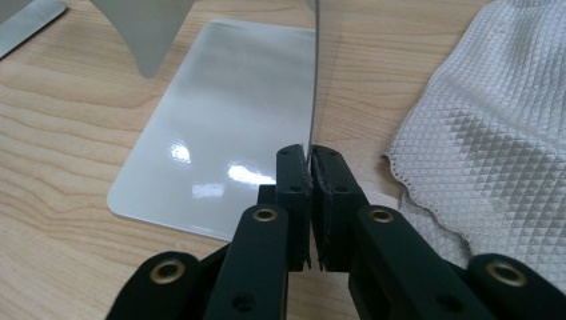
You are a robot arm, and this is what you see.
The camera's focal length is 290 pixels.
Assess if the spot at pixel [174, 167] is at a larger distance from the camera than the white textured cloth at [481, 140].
Yep.
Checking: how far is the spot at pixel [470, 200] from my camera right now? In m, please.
About 0.115 metres.
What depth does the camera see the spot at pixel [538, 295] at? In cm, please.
About 5.0 centimetres.
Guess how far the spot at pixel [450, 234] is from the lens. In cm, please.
About 11.2 centimetres.
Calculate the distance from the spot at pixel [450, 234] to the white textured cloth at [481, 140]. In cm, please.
About 3.9 centimetres.
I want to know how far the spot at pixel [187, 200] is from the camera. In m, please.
About 0.128 metres.
